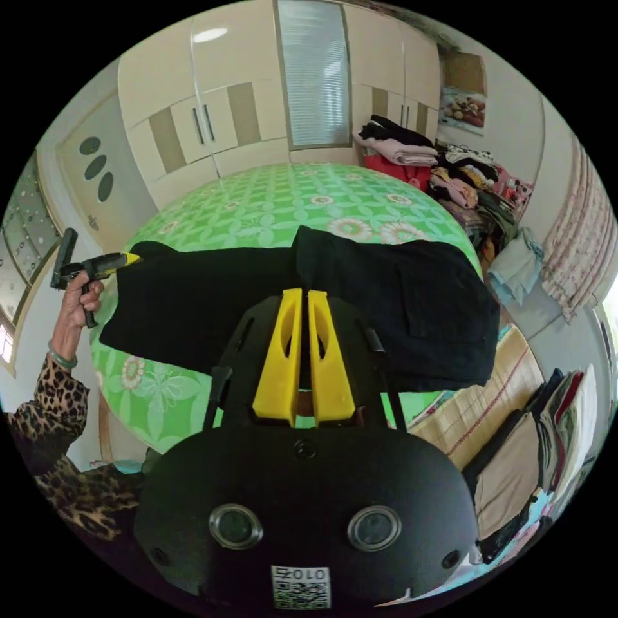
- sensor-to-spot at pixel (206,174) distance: 83.5 cm
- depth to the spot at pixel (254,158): 87.1 cm
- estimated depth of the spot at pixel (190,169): 76.2 cm
